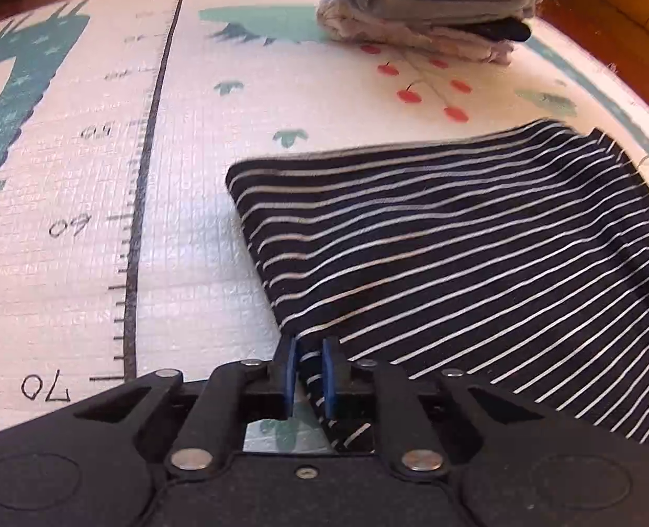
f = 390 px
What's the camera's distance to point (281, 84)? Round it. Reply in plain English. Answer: 31 centimeters, roughly.
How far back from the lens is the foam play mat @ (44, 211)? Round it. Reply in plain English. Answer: 20 centimeters, roughly.
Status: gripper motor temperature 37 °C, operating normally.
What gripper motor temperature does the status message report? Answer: 37 °C
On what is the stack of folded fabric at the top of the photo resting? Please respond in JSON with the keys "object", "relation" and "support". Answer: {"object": "stack of folded fabric", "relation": "on", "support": "printed mat"}
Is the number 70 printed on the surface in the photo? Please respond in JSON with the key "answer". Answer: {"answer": "yes"}
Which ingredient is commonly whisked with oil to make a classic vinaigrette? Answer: Vinegar
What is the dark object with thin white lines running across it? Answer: It is a piece of striped fabric.
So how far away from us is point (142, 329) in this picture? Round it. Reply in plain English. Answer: Point (142, 329) sits about 17 centimeters away.
